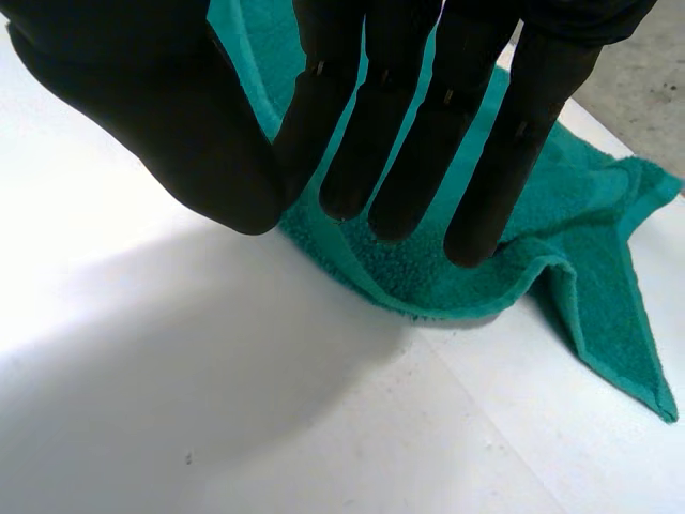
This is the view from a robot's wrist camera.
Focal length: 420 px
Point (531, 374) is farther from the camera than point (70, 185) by 4.6 cm.
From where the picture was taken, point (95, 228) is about 13.7 cm away.
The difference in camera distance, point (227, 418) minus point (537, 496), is -3.3 cm.
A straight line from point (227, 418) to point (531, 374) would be 13.5 cm long.
